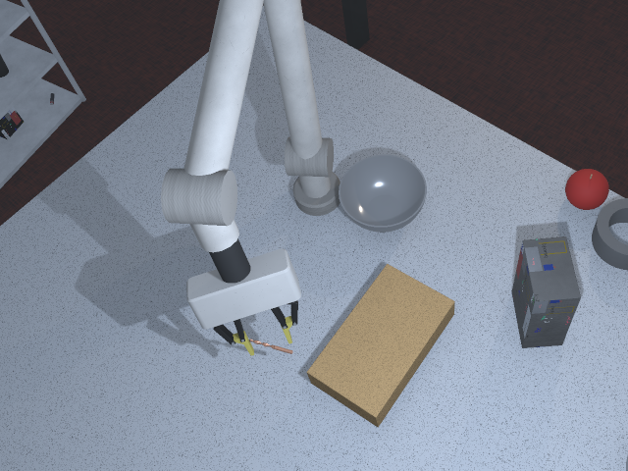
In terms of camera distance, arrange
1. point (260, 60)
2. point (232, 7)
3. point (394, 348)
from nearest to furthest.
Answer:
point (232, 7), point (394, 348), point (260, 60)

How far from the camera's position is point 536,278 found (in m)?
1.05

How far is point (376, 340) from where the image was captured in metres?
1.17

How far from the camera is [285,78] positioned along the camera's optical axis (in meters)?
1.12

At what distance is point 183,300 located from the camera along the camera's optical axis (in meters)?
1.32

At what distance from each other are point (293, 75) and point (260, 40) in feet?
1.85

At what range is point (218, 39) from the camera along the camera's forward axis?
893 mm

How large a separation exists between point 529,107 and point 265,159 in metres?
1.42

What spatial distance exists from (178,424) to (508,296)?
589mm

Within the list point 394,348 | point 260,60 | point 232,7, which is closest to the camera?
point 232,7

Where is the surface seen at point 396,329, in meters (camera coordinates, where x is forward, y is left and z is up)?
(1.175, -0.133, -0.151)

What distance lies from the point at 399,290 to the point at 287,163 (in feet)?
0.95

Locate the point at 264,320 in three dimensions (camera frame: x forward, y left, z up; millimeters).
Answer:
(1275, 86, -148)

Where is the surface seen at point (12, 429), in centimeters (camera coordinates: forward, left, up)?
(123.6, 50.3, -32.3)

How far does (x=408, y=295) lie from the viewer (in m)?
1.20

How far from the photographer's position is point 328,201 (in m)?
1.34

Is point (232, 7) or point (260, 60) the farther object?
point (260, 60)

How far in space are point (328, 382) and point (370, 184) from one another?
0.41m

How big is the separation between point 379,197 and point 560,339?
418 millimetres

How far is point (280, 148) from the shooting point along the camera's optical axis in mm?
1467

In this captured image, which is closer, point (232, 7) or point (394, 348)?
point (232, 7)

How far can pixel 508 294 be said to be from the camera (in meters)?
1.24

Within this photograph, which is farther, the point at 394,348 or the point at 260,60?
the point at 260,60
